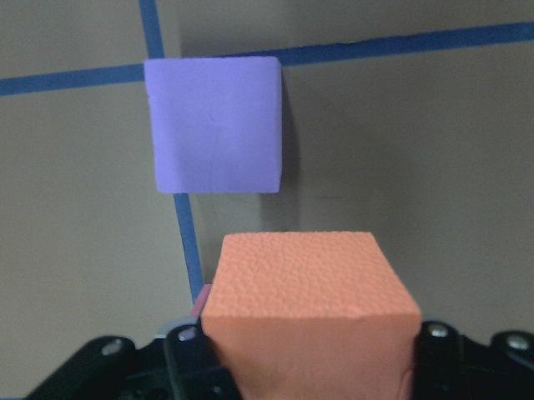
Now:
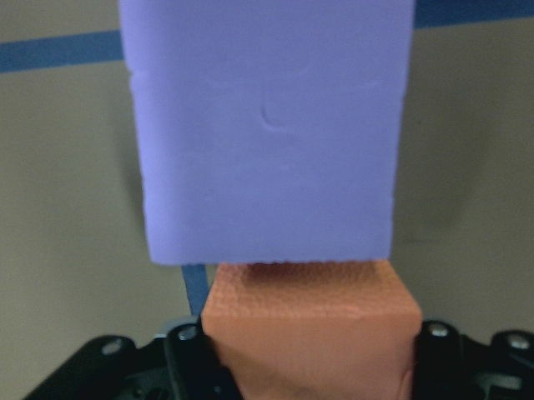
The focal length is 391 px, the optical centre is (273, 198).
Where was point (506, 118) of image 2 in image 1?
[378, 122]
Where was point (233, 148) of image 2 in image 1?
[196, 132]
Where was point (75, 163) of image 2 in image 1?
[111, 145]
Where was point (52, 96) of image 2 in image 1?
[99, 103]
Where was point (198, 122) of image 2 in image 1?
[180, 119]
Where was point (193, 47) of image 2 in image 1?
[178, 84]
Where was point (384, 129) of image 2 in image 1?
[269, 124]
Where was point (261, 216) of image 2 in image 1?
[211, 167]
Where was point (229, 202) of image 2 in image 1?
[195, 160]
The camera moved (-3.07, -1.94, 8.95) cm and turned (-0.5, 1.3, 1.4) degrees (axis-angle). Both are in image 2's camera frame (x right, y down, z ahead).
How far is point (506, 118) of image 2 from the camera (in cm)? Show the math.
Match in image 1: (378, 122)
Lens distortion: small
With the camera's turn undone = (378, 122) rotated by (0.5, -1.3, -1.4) degrees = (367, 116)
Disparity in x = 367 − 506 = -139 px
Pixels from centre = 367 − 273 = 94 px
Depth = (focal length × move right − pixels from centre × move ahead) ÷ disparity = (391 × (-3.07) − 94 × 8.95) ÷ (-139) = (-1200.37 − 841.3) ÷ (-139) = -2041.67 ÷ (-139) = 14.7 cm
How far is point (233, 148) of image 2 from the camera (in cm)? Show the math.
Match in image 1: (196, 132)
Lens distortion: small
With the camera's turn undone = (196, 132) rotated by (0.5, -1.3, -1.4) degrees = (185, 130)
Disparity in x = 185 − 233 = -48 px
Pixels from centre = 185 − 273 = -88 px
Depth = (focal length × move right − pixels from centre × move ahead) ÷ disparity = (391 × (-3.07) − (-88) × 8.95) ÷ (-48) = (-1200.37 − (-787.6)) ÷ (-48) = -412.77 ÷ (-48) = 8.6 cm
